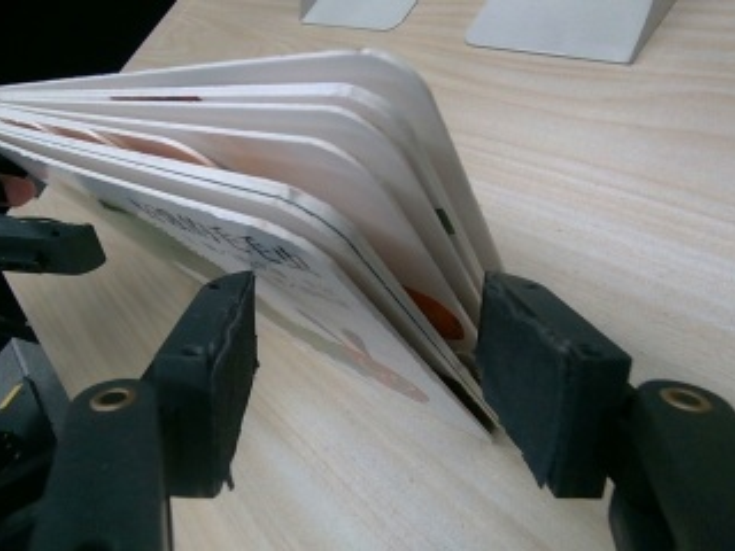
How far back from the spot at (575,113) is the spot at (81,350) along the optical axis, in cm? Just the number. 7.4
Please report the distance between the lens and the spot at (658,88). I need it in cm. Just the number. 19.9
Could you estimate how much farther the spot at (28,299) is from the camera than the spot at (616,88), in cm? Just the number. 13.0
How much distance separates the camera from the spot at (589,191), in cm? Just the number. 19.2
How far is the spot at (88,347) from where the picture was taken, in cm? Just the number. 28.2
